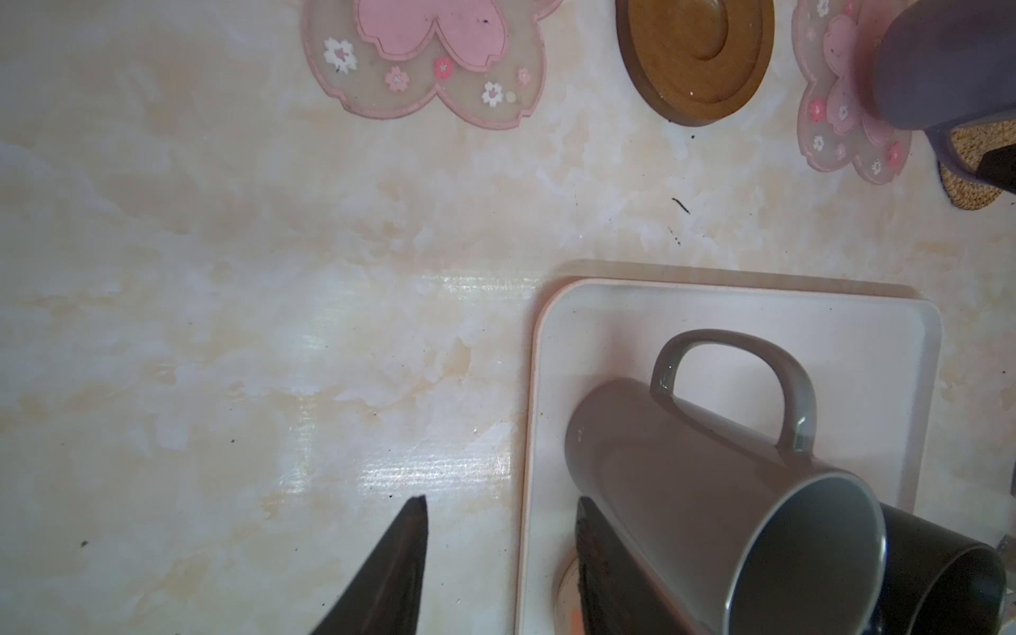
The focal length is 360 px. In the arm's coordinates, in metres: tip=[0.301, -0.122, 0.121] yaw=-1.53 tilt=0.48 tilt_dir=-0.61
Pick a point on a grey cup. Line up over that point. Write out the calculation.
Grey cup: pixel (753, 530)
Where the gripper would land: (443, 390)
Gap right in the image ≈ 0.080 m
Gap up in the image ≈ -0.016 m
Image right, in the arm's axes = (cos(yaw), sin(yaw)) = (cos(-1.53), sin(-1.53)) = (0.041, -0.999)
Image up, in the arm's axes = (-sin(yaw), cos(yaw)) = (0.999, 0.041)
Move = gap right × image right + gap up × image up = 0.080 × (0.041, -0.999) + (-0.016) × (0.999, 0.041) = (-0.013, -0.081) m
New position = tip + move = (0.301, -0.122) + (-0.013, -0.081) = (0.288, -0.203) m
Length of the move = √((-0.013)² + (-0.081)²) = 0.082 m
Lined up to begin with (within 0.02 m)? 0.082 ≥ 0.02, so no
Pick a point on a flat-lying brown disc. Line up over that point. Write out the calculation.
Flat-lying brown disc: pixel (696, 47)
Where the gripper would land: (443, 390)
Gap right in the image ≈ 0.156 m
Gap up in the image ≈ 0.190 m
Image right, in the arm's axes = (cos(yaw), sin(yaw)) = (cos(-1.53), sin(-1.53)) = (0.041, -0.999)
Image up, in the arm's axes = (-sin(yaw), cos(yaw)) = (0.999, 0.041)
Move = gap right × image right + gap up × image up = 0.156 × (0.041, -0.999) + 0.190 × (0.999, 0.041) = (0.196, -0.148) m
New position = tip + move = (0.301, -0.122) + (0.196, -0.148) = (0.497, -0.270) m
Length of the move = √(0.196² + (-0.148)²) = 0.246 m
Lined up to begin with (within 0.02 m)? 0.246 ≥ 0.02, so no
